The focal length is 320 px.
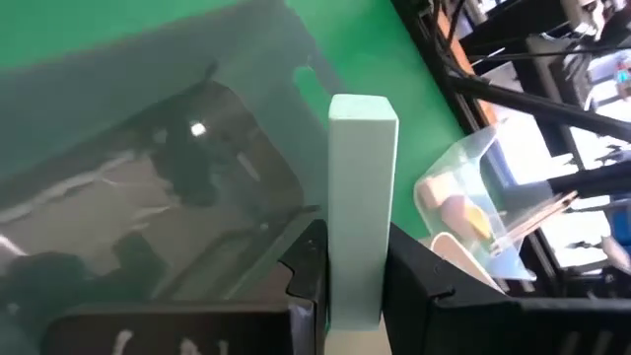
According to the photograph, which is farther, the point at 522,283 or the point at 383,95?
the point at 522,283

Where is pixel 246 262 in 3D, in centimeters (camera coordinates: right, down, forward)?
(-4.7, 5.4, 21.0)

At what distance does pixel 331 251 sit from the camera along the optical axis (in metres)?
0.079

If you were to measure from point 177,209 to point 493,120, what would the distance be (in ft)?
1.611

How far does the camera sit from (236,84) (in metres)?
0.238

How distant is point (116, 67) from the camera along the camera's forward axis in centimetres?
18.5

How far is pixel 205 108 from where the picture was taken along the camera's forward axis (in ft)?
0.710

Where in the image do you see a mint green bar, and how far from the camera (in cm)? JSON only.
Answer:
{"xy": [361, 187], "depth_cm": 7.4}

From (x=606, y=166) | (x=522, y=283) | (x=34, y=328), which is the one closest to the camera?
(x=34, y=328)

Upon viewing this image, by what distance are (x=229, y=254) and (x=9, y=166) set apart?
11.6 cm

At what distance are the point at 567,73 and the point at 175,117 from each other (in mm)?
881

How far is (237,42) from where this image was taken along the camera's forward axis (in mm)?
249

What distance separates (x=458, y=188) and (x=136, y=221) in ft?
1.069

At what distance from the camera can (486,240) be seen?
326 mm

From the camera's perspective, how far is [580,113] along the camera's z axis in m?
0.397

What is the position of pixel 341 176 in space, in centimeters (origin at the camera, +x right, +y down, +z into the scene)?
(0.5, -0.1, 7.3)

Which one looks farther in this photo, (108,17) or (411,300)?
(108,17)

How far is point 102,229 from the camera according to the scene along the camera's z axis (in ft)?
0.528
